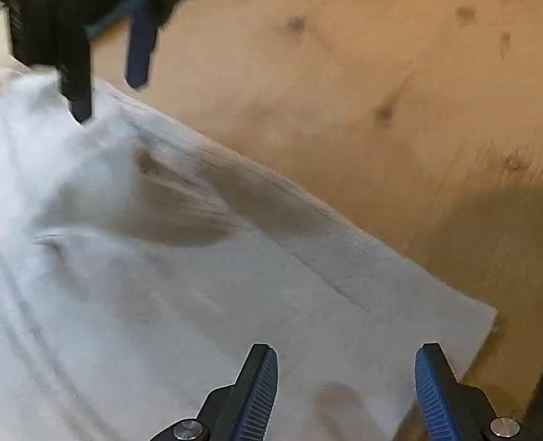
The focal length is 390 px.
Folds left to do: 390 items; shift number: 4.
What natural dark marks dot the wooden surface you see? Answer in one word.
Knots

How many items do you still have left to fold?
I have 390 items left to fold.

What's the length of the vector from pixel [33, 217] to the white sweater at [149, 278] (centimetres)? No need to be exact.
12

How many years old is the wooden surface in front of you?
I can't tell the age of the wooden surface from this photo.

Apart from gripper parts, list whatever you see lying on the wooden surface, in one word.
Fabric

